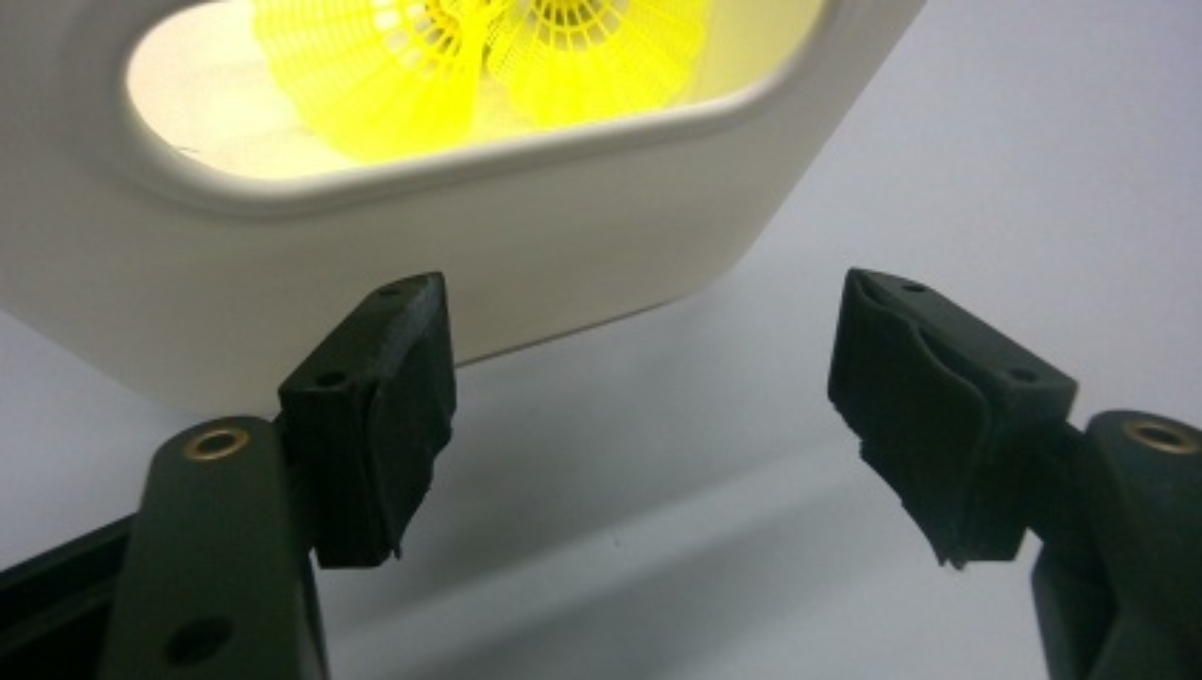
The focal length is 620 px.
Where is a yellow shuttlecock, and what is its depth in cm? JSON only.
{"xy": [372, 60], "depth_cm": 19.3}
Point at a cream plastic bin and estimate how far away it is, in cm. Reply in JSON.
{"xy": [185, 270], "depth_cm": 8.8}
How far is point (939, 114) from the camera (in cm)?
24.1
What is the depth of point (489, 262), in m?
0.117
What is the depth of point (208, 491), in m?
0.063
